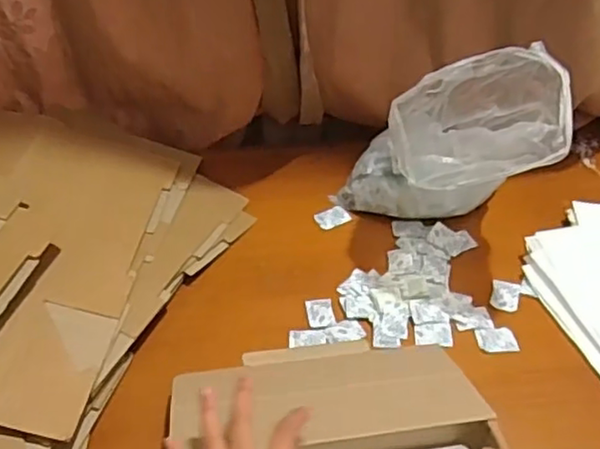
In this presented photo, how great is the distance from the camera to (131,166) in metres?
0.818

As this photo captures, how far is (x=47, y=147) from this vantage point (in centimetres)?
79.6

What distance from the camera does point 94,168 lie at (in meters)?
0.797

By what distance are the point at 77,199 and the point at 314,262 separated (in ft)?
0.966

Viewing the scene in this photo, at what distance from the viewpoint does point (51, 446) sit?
22.24 inches

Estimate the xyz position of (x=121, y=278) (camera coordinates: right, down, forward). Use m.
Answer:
(-0.197, 0.059, 0.698)

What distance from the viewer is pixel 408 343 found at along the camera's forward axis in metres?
0.705

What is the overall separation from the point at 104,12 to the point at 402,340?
503 mm

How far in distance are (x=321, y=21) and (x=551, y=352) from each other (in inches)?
17.67

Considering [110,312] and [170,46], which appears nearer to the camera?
[110,312]

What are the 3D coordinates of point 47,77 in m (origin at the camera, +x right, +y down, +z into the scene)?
(-0.341, -0.199, 0.849)

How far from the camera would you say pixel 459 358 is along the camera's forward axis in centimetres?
69.5

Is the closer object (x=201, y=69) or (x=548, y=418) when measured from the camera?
(x=548, y=418)

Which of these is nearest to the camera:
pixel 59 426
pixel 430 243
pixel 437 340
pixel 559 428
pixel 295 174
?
pixel 59 426

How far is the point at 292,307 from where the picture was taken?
2.437 feet

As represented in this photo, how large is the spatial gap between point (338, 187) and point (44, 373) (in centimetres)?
44.8

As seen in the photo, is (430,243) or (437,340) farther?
(430,243)

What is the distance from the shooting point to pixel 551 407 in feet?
2.157

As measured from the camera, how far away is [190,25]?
0.766 metres

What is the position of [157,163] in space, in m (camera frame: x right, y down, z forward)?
(-0.187, -0.080, 0.835)

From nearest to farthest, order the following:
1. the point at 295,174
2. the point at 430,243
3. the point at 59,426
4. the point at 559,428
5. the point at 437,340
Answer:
the point at 59,426 → the point at 559,428 → the point at 437,340 → the point at 430,243 → the point at 295,174

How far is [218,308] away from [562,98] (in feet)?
1.356

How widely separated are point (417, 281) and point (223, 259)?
0.752 ft
